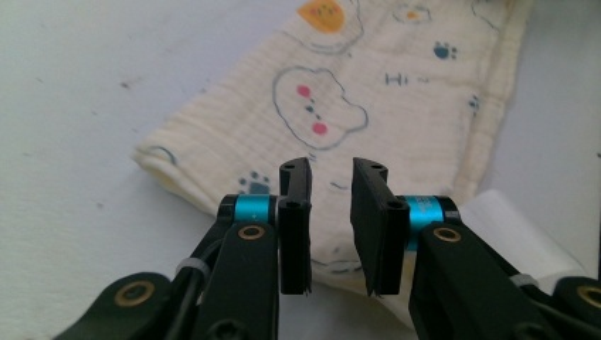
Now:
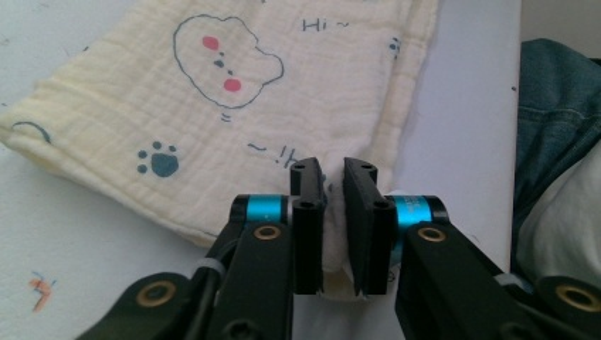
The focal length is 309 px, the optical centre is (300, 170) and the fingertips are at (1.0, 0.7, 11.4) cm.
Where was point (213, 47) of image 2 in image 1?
[305, 95]
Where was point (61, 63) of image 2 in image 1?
[185, 102]
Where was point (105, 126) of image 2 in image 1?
[216, 155]
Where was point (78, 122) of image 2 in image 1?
[196, 149]
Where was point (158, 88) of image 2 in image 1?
[258, 127]
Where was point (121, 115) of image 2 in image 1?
[228, 147]
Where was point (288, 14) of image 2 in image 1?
[372, 69]
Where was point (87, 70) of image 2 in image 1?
[204, 108]
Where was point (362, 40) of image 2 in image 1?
[442, 96]
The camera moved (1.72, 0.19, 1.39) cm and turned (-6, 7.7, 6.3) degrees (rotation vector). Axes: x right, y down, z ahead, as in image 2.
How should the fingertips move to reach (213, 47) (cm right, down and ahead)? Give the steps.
In image 1: (305, 95)
Lens distortion: small
With the camera's turn undone = (305, 95) rotated by (6, -7.7, -6.3) degrees = (252, 61)
Disparity in x = 252 - 213 = 39 px
Pixels from centre = 252 - 300 = -48 px
Depth = (focal length * move right - pixels from centre * move ahead) / disparity = (309 * 1.72 - (-48) * 1.39) / 39 = (531.48 - (-66.72)) / 39 = 598.2 / 39 = 15.3 cm
Right of the camera = (x - centre x) * depth / focal length = (213 - 300) * 15.3 / 309 = -4.3 cm
Down from the camera = (y - centre y) * depth / focal length = (47 - 170) * 15.3 / 309 = -6.1 cm
From the fingertips = (right, down, depth) - fingertips = (-4.3, -6.1, 15.3) - (1.0, 0.7, 11.4) = (-5.3, -6.8, 3.9) cm
Between the fingers? no
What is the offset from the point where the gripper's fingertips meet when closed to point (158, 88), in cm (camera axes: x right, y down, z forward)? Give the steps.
In image 1: (258, 127)
Lens distortion: small
With the camera's turn undone = (258, 127) rotated by (6, -7.7, -6.3) degrees = (207, 99)
Disparity in x = 207 - 158 = 49 px
Pixels from centre = 207 - 300 = -93 px
Depth = (focal length * move right - pixels from centre * move ahead) / disparity = (309 * 1.72 - (-93) * 1.39) / 49 = (531.48 - (-129.27)) / 49 = 660.75 / 49 = 13.5 cm
Right of the camera = (x - centre x) * depth / focal length = (158 - 300) * 13.5 / 309 = -6.2 cm
Down from the camera = (y - centre y) * depth / focal length = (88 - 170) * 13.5 / 309 = -3.6 cm
From the fingertips = (right, down, depth) - fingertips = (-6.2, -3.6, 13.5) - (1.0, 0.7, 11.4) = (-7.2, -4.3, 2.1) cm
Between the fingers? no
